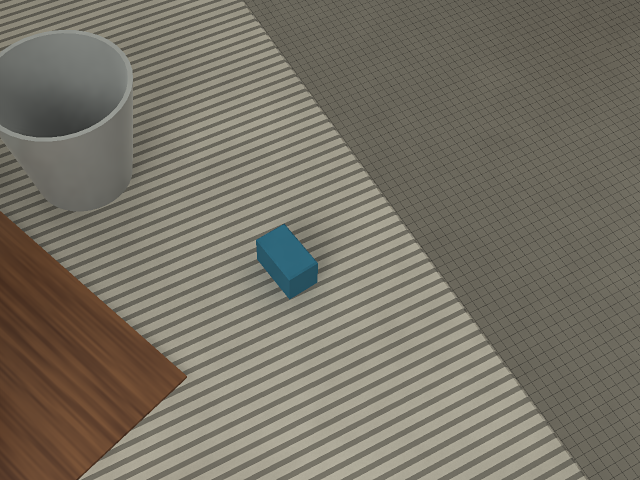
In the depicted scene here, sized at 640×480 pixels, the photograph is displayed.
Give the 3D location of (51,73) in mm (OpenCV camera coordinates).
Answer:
(-174, -108, 569)

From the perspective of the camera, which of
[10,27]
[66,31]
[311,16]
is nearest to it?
[66,31]

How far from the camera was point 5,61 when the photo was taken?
542 millimetres

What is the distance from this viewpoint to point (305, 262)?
53.3cm

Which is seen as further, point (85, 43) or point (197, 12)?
point (197, 12)

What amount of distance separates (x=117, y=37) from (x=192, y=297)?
24.0cm

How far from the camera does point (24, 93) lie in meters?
0.56

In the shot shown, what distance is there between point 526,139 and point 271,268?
4.358 ft

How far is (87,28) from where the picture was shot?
0.68 m

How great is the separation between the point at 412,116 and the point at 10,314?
1.36m

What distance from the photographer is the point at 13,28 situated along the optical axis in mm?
676

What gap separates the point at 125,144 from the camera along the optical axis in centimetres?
55.2

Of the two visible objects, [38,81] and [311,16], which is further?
[311,16]

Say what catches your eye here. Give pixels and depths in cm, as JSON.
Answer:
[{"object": "block", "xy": [287, 261], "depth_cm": 53.3}]

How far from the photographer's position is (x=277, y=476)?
0.48 metres

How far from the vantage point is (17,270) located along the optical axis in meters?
0.55

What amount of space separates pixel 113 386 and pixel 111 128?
0.496ft

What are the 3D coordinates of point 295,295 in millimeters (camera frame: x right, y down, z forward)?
(-15, 34, 547)
